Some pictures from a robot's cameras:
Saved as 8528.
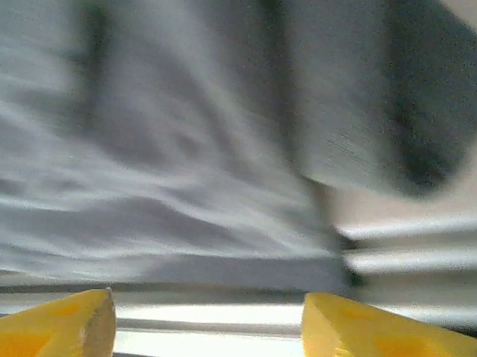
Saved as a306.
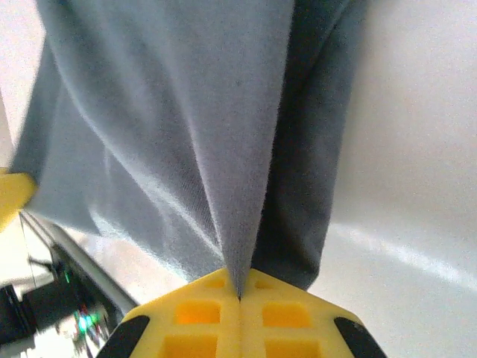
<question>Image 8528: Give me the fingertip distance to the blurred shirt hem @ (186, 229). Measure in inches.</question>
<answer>2.6 in</answer>
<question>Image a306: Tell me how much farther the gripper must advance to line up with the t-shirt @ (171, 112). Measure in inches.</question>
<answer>3.1 in</answer>
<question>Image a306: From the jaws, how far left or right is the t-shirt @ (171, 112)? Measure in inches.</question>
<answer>1.4 in to the left</answer>
